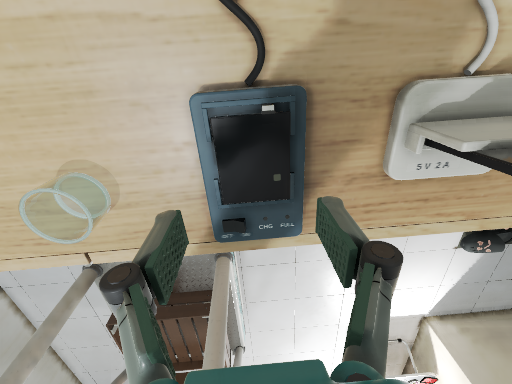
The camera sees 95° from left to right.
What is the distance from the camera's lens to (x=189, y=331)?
113.1 cm

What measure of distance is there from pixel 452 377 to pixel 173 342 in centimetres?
162.1

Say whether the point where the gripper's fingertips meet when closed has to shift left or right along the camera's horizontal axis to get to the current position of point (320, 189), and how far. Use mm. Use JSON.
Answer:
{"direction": "right", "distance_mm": 70}

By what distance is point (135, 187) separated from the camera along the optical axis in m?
0.234

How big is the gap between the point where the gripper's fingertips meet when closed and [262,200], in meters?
0.087

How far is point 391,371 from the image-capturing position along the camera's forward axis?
1930 mm

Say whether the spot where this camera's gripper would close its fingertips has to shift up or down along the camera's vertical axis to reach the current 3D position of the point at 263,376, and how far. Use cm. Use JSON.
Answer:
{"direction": "down", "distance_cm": 2.1}

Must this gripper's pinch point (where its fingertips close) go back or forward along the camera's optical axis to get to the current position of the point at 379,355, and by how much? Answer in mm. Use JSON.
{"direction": "back", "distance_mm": 66}

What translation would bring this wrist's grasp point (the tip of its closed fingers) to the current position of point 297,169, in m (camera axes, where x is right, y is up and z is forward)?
(0.040, 0.040, 0.077)

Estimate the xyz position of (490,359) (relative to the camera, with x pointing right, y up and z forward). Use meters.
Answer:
(1.342, -0.959, 1.354)

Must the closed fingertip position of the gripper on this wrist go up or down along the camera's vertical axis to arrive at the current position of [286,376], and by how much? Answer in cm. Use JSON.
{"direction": "down", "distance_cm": 2.0}

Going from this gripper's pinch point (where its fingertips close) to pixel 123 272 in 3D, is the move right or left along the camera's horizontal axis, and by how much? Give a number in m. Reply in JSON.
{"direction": "left", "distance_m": 0.049}

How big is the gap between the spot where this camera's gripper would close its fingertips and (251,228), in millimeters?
107

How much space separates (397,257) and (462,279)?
1879 millimetres

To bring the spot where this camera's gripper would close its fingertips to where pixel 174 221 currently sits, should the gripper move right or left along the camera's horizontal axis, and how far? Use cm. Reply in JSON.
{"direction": "left", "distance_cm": 4.0}

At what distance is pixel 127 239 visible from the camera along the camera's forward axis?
10.36 inches

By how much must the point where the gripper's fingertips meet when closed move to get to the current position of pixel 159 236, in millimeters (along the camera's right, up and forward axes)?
(-43, -1, -22)

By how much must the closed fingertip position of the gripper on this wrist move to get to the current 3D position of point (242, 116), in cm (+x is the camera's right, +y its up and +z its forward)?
(-0.8, 7.9, 4.9)

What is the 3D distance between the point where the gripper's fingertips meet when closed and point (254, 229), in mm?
107

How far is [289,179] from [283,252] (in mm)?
1112
